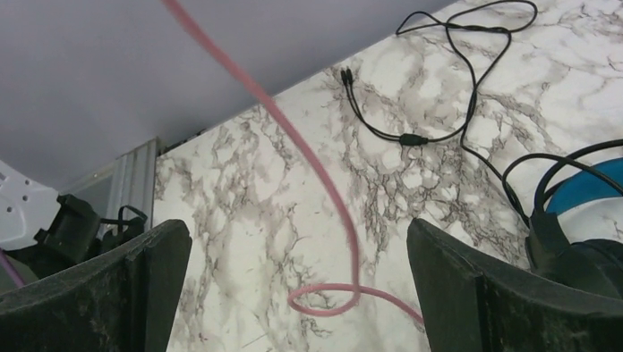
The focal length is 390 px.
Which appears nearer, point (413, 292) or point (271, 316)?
point (413, 292)

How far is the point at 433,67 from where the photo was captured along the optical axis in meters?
0.550

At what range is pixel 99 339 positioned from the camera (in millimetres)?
87

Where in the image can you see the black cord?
[471,111]

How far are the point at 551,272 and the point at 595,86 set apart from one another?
0.924 ft

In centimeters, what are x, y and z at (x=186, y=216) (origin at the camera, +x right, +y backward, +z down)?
(-18.0, -55.9, 5.9)

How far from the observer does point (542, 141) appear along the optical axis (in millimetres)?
408

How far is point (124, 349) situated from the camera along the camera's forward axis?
0.322 feet

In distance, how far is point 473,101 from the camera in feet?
1.549

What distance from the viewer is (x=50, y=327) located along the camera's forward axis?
7.1 cm

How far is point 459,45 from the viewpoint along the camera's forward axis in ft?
1.826

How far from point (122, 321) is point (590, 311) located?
0.325 feet

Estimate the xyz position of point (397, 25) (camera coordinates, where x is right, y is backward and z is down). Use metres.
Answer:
(0.152, -0.682, -0.265)

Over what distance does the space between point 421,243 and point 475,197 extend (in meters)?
0.300

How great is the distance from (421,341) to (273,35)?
512mm

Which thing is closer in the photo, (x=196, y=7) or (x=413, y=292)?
(x=413, y=292)

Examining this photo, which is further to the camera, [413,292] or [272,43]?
[272,43]

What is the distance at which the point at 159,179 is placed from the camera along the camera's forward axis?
646mm
